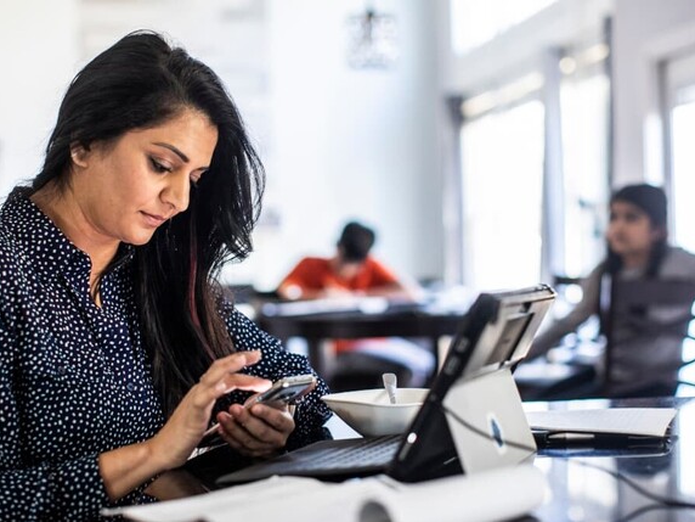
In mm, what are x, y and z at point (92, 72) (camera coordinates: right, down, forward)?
(-387, -286, 1557)

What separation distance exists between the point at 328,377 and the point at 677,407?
375 centimetres

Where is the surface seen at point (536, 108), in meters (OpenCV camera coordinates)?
(1.25, -1.00, 6.82)

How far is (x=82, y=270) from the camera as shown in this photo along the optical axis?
5.05 ft

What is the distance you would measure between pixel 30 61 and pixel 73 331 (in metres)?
6.21

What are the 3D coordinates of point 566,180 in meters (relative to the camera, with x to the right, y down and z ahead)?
(1.36, -0.50, 6.40)

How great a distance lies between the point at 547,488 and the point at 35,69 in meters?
6.70

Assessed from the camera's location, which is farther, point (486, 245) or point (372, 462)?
point (486, 245)

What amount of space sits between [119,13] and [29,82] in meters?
0.89

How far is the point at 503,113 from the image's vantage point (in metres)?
7.38

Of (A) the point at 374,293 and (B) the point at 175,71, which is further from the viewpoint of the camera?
(A) the point at 374,293

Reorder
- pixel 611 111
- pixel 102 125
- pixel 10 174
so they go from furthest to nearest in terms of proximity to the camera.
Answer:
pixel 10 174
pixel 611 111
pixel 102 125

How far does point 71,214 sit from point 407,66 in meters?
7.08

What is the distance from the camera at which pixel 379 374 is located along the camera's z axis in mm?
5591

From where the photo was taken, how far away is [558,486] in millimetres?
1206

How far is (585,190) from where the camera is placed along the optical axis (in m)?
6.12

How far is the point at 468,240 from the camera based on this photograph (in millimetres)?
8141

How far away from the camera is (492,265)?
7758 mm

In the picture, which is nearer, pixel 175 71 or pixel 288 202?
pixel 175 71

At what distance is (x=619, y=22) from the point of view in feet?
17.9

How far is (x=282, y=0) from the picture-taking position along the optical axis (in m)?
8.02

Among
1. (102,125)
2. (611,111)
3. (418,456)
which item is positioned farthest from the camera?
(611,111)

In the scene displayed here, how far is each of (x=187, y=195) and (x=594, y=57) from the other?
4.82 m
